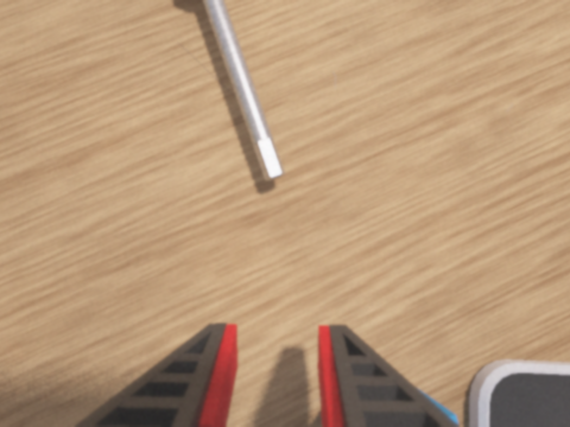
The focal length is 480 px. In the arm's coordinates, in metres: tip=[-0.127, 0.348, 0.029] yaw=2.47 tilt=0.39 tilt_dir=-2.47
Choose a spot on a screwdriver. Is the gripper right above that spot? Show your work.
Screwdriver: pixel (245, 89)
Where the gripper would land: (272, 332)
Gap right in the picture ≈ -0.008 m
Gap up in the picture ≈ 0.064 m
Picture right, in the arm's axes = (cos(yaw), sin(yaw)) = (cos(2.47), sin(2.47)) = (-0.783, 0.622)
Picture up, in the arm's axes = (-sin(yaw), cos(yaw)) = (-0.622, -0.783)
Move = gap right * picture right + gap up * picture up = -0.008 * (-0.783, 0.622) + 0.064 * (-0.622, -0.783) = (-0.034, -0.055) m
Goal = tip + move = (-0.127, 0.348) + (-0.034, -0.055) = (-0.161, 0.293) m
Distance to move = sqrt((-0.034)^2 + (-0.055)^2) = 0.065 m
Lined up (within 0.02 m)? 0.065 >= 0.02, so no
